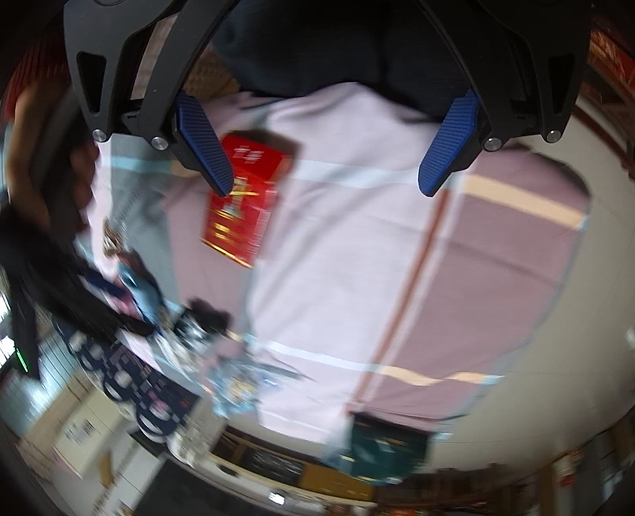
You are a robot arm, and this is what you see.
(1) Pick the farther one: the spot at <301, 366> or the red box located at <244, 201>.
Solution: the spot at <301, 366>
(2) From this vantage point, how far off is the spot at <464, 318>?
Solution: approx. 19.5 cm
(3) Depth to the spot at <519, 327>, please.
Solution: approx. 18.2 cm
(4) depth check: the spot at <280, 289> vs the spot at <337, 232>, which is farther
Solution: the spot at <280, 289>
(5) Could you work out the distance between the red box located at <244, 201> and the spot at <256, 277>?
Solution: approx. 8.3 cm
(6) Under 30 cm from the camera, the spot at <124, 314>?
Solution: yes
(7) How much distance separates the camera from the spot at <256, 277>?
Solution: approx. 23.1 cm
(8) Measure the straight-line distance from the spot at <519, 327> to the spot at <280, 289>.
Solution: approx. 24.6 cm
